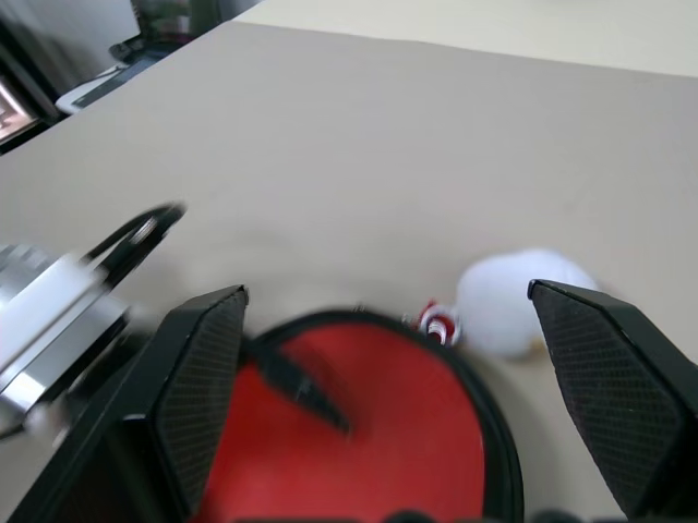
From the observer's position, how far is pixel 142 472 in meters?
0.063

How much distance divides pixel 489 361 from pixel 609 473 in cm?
15.9

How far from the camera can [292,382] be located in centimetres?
20.2

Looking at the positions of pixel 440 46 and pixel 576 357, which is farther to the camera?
pixel 440 46

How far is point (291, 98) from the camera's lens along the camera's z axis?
17.98 inches

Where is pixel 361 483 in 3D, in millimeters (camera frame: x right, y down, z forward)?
(8, 101, 195)

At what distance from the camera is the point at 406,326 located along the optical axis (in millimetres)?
235

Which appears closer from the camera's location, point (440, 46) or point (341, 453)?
point (341, 453)

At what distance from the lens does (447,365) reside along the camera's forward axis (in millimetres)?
217

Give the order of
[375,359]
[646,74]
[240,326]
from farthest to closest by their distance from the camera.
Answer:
1. [646,74]
2. [375,359]
3. [240,326]

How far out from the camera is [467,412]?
0.662 feet

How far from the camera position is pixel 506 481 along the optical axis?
7.16 inches

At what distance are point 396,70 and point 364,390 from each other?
357mm

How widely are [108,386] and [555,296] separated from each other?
0.089 m

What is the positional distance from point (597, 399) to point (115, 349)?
175 mm

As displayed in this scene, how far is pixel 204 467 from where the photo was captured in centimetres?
7.5

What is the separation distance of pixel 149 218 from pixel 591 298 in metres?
0.175

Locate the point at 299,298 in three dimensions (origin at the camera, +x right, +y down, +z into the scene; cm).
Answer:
(-2.9, 2.4, 28.0)

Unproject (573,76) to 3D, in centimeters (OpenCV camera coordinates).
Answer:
(20.8, -16.8, 38.7)

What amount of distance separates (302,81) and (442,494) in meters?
0.432

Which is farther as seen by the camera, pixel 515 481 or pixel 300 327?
pixel 300 327

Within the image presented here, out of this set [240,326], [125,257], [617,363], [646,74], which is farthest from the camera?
[646,74]

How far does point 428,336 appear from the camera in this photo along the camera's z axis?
231 millimetres
